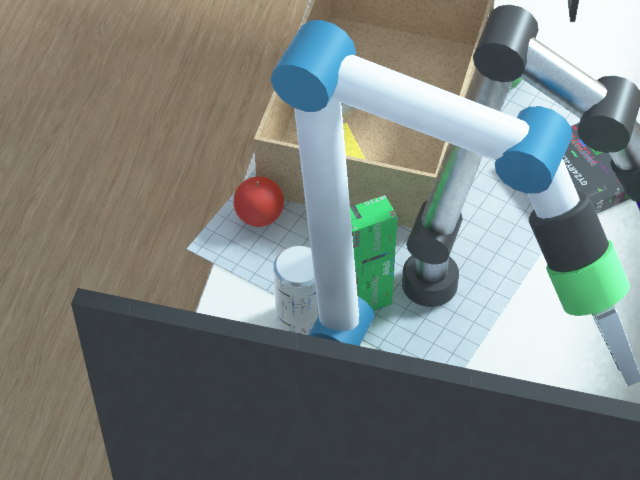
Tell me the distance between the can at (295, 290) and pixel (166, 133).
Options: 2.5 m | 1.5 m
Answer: 1.5 m
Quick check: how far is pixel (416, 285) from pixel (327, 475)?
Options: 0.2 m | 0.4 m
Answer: 0.4 m
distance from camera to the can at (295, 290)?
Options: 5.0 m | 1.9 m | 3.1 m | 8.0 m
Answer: 1.9 m
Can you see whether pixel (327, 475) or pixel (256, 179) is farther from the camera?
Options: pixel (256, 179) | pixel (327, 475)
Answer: pixel (256, 179)
